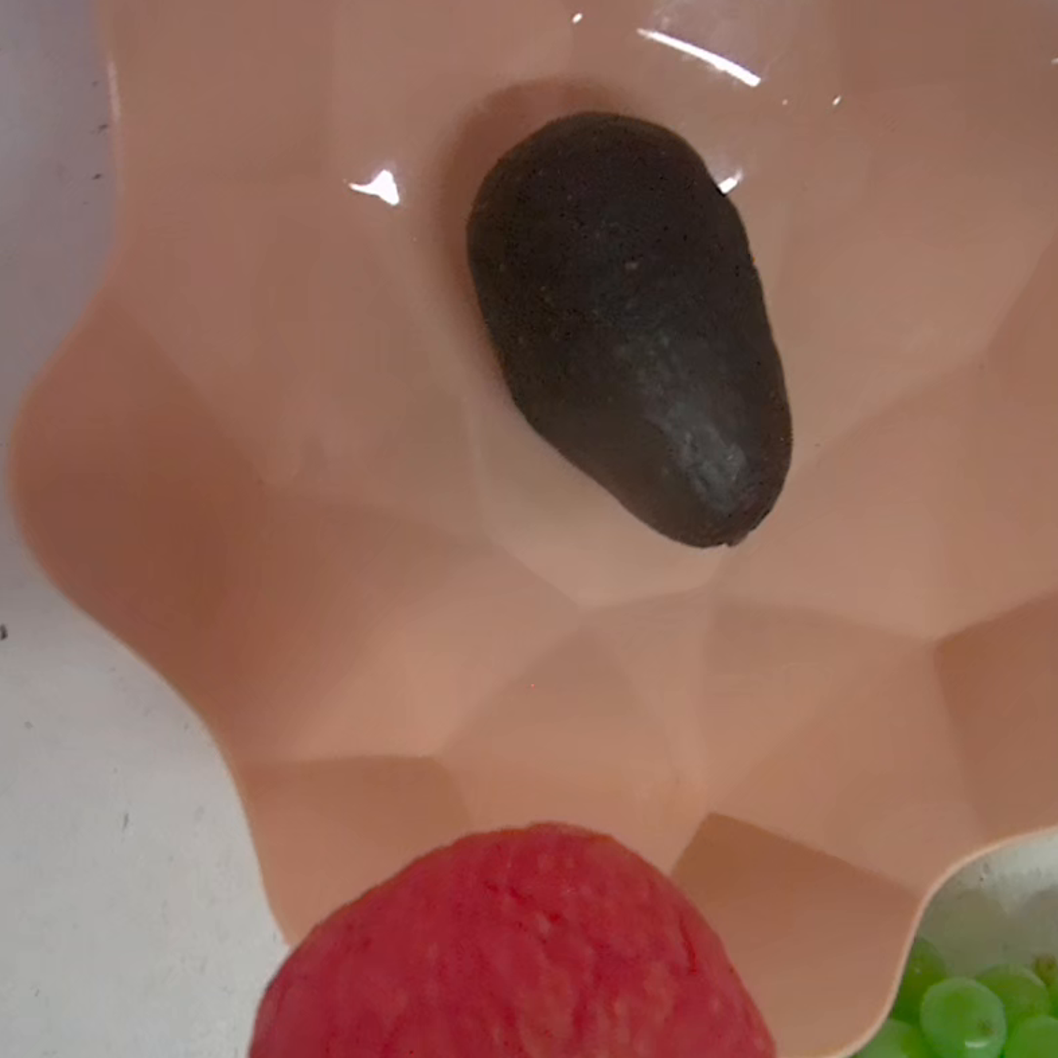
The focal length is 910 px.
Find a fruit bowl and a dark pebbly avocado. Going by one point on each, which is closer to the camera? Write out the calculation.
Fruit bowl: pixel (909, 682), depth ≈ 22.8 cm
Dark pebbly avocado: pixel (604, 234), depth ≈ 18.3 cm
Comparison: 18.3 < 22.8
Closer to the camera: dark pebbly avocado
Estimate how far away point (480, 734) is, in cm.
21.6
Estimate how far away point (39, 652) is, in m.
0.223
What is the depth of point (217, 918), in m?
0.230
